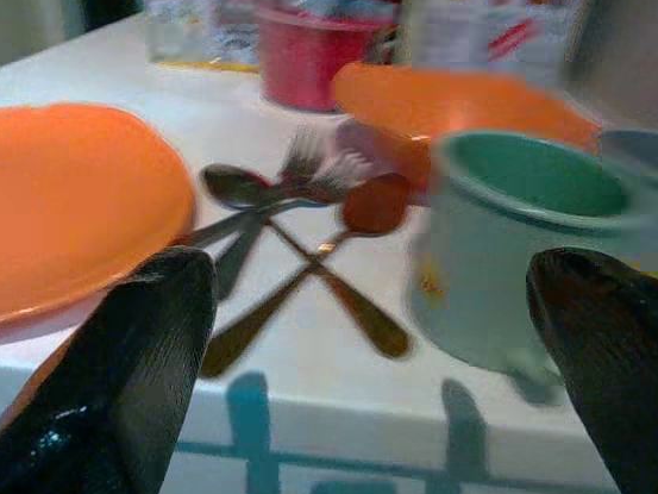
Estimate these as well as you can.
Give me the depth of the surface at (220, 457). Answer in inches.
I'd say 8 in.
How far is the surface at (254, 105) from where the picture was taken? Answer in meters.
Around 0.46 m.
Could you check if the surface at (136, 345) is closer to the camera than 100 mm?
yes
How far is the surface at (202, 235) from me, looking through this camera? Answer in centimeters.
It's roughly 26 cm from the lens.
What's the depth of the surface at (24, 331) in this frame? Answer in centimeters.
I'd say 19 cm.
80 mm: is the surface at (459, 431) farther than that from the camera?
yes
